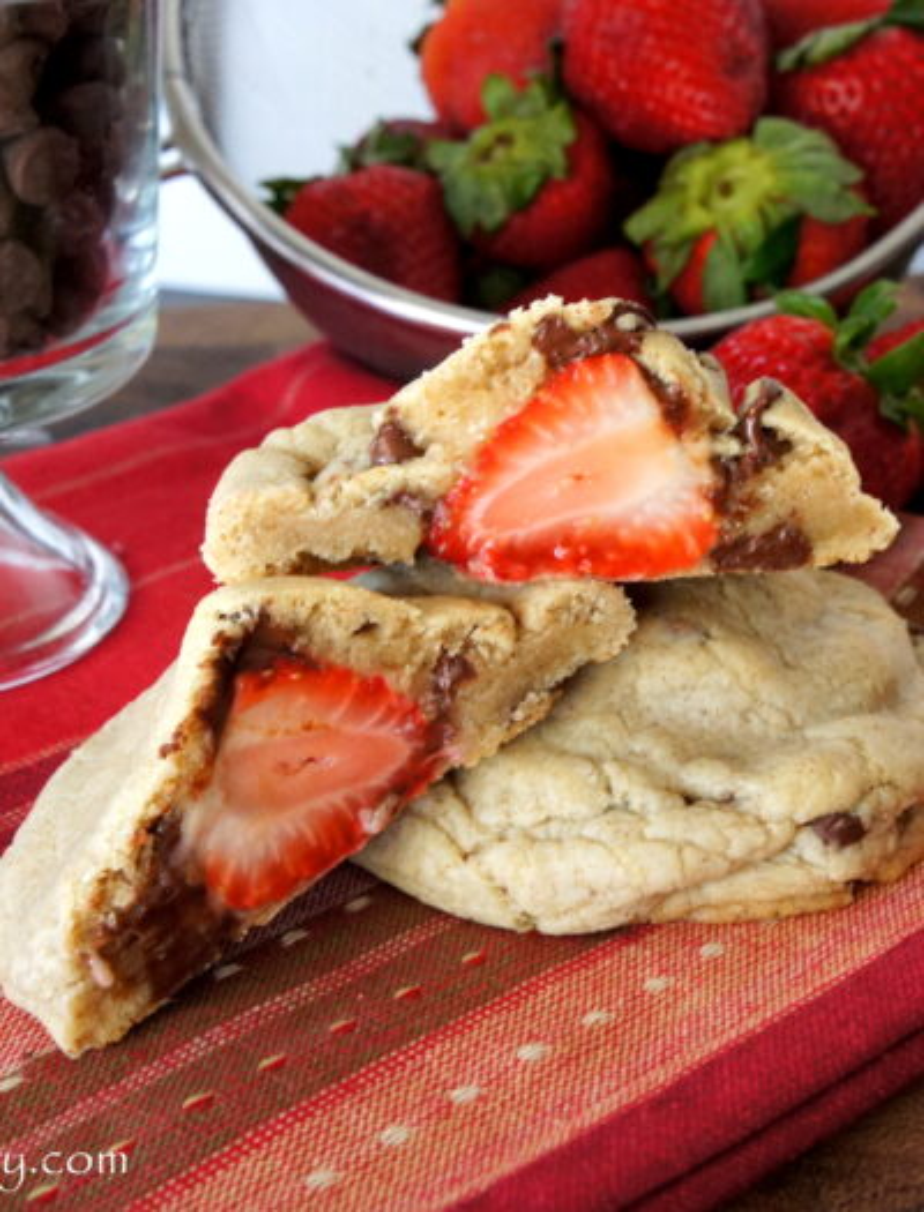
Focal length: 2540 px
<question>To grasp the red strawberry at column 580, row 485, what opening width is needed (centimeters)? Roughly is fine. Format: JSON</question>
<answer>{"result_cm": 4}</answer>
<question>Okay, and how long is the cookie at column 550, row 465 (centimeters)? Roughly is fine. Format: JSON</question>
<answer>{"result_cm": 8}</answer>
<question>Please compare the cookie at column 550, row 465 and the whole strawberry at column 751, row 215 and say which is nearer to the camera. Format: JSON</question>
<answer>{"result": "cookie"}</answer>
